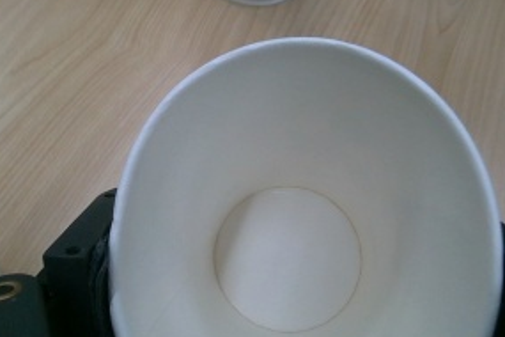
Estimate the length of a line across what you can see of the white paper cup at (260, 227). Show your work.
True size ≈ 7.2 cm
Edges: (112, 227), (498, 227)
Size in the image = 498 - 112 = 386 px
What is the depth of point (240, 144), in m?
0.098
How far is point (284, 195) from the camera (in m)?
0.130
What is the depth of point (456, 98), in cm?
24.7
